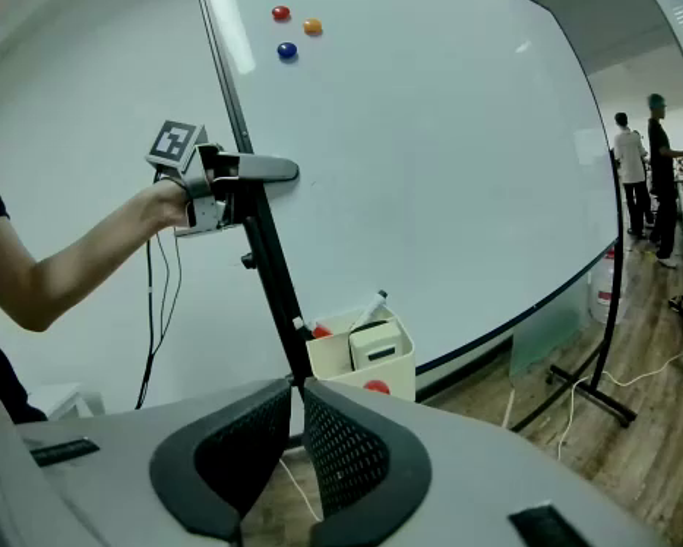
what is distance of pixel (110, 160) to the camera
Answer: 586 millimetres
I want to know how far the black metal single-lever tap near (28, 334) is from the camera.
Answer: I can't spot any black metal single-lever tap.
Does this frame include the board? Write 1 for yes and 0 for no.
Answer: 1
